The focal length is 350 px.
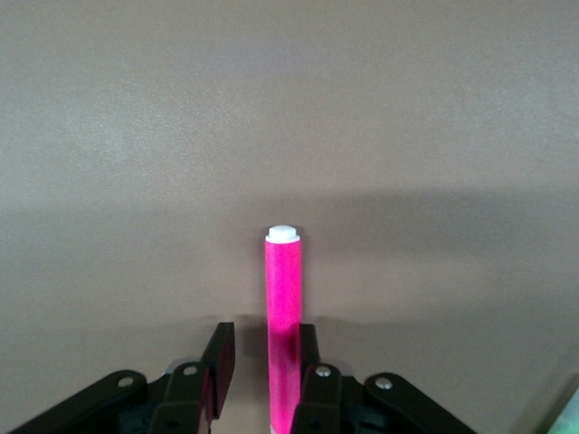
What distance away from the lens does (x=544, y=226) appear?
0.157 m

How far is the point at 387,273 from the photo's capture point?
16.1 cm

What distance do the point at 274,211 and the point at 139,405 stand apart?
0.292 ft

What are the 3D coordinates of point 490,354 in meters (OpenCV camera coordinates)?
(0.095, 0.065, 0.166)

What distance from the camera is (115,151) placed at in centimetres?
15.7

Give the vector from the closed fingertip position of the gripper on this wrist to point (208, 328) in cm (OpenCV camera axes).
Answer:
(-2.9, -0.7, 0.3)

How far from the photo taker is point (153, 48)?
0.151 meters

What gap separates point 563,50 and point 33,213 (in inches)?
9.66

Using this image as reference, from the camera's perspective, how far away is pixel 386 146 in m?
0.154

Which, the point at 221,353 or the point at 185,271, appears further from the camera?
the point at 185,271

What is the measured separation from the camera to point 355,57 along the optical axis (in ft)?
0.490

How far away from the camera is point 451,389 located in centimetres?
16.8

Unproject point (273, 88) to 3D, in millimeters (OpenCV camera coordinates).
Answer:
(-8, -57, 152)

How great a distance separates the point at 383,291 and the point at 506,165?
7.8cm

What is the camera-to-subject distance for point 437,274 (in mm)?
161

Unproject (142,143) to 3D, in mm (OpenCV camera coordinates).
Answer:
(-67, -34, 156)

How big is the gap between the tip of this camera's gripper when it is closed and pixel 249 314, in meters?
0.017

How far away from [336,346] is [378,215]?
0.215ft

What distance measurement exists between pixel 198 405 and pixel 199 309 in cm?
7.3

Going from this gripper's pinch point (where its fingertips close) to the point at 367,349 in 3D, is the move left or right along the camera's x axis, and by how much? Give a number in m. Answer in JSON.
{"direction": "right", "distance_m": 0.047}

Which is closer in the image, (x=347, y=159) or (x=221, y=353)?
(x=221, y=353)

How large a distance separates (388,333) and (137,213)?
0.129 metres

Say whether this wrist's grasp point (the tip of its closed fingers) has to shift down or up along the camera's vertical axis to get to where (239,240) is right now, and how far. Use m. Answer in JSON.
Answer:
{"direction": "up", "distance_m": 0.049}

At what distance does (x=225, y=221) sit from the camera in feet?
0.524
